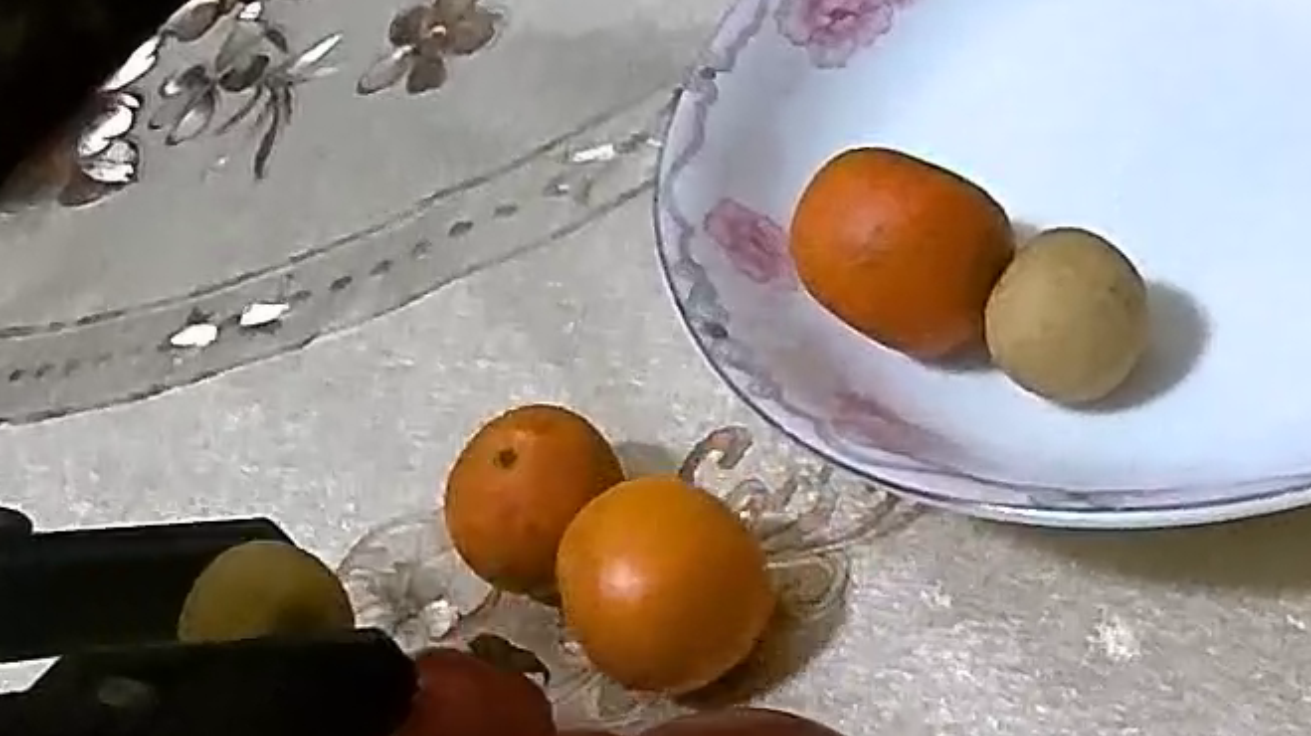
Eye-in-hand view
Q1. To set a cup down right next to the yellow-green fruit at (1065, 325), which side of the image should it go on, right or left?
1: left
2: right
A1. 2: right

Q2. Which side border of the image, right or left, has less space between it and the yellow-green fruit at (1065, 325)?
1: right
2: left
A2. 1: right

